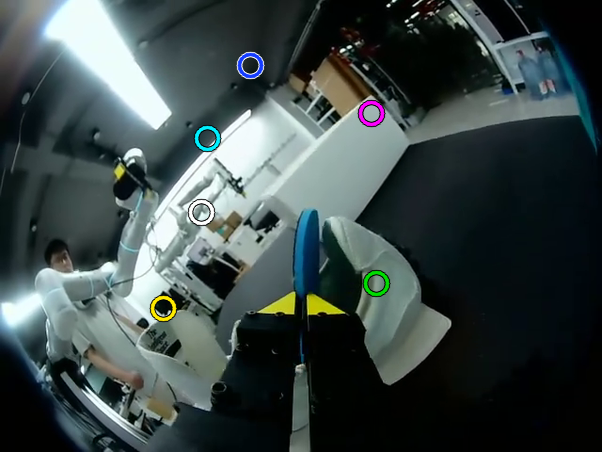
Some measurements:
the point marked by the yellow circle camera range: 3.82 meters.
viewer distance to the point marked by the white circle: 2.18 meters.
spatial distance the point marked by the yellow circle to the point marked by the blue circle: 6.43 meters.
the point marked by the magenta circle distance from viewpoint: 0.35 meters.
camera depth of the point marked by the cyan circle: 4.31 meters.
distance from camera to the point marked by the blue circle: 3.63 meters.
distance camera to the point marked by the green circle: 0.10 meters.
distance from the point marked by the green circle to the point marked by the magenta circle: 0.37 meters.
